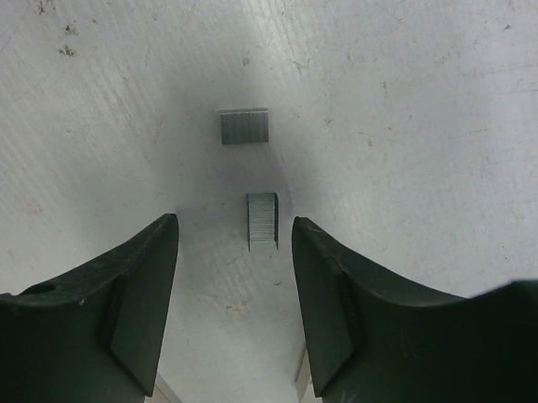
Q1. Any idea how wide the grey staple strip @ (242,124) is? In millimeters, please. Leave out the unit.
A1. 13

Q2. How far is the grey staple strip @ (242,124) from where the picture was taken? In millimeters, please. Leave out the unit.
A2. 142

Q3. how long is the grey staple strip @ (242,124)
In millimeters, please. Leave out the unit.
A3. 18

